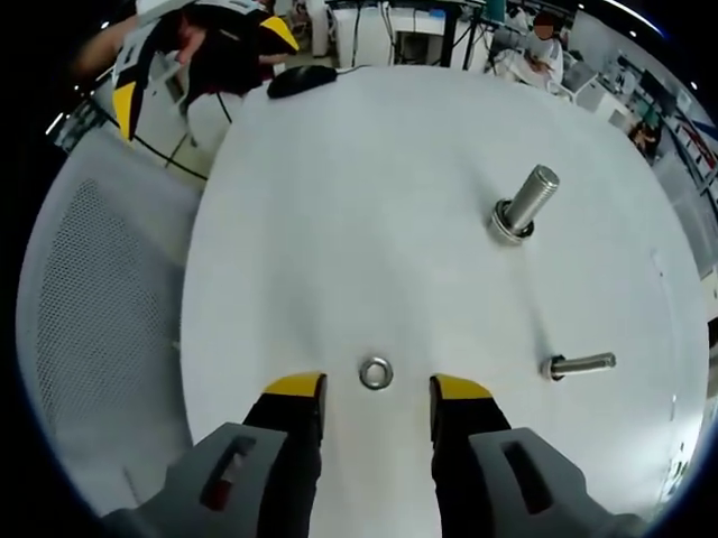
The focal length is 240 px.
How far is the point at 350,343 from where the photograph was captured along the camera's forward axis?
13.5 cm

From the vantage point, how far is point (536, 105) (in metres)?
0.271

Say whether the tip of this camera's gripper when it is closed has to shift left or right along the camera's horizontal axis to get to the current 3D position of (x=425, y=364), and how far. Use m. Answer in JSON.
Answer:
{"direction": "right", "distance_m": 0.030}

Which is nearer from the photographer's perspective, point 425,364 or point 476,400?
point 476,400

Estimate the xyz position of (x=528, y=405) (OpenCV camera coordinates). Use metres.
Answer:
(0.107, 0.087, 0.112)

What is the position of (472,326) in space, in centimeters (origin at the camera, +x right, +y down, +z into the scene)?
(6.6, 3.3, 13.6)

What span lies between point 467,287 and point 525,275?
5.2 cm

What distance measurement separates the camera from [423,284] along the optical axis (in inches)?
5.82

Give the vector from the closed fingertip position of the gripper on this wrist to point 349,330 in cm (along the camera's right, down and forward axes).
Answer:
(-1.4, -2.9, 1.3)

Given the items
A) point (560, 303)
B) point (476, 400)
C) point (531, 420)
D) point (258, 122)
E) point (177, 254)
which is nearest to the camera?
point (476, 400)

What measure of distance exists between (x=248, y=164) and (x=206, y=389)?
0.208 meters

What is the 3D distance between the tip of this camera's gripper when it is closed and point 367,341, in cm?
2.5

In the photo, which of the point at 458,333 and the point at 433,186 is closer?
the point at 458,333

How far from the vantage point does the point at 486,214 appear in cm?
16.9

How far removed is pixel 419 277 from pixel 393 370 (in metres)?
0.060

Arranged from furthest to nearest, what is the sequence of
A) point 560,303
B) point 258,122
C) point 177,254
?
point 258,122
point 177,254
point 560,303

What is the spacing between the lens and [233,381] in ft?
0.412

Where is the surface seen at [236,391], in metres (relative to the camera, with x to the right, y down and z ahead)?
(-0.084, 0.076, 0.123)

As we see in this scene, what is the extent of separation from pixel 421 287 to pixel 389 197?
0.075 metres

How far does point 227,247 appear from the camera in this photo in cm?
16.4

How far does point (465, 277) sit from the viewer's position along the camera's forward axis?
0.488 feet

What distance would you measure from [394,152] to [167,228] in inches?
9.04

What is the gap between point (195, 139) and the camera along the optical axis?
684 mm

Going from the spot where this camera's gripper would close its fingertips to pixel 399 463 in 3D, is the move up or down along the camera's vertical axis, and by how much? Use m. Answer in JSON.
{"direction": "down", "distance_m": 0.049}

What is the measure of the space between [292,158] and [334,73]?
210mm

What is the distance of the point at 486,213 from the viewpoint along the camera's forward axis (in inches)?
6.65
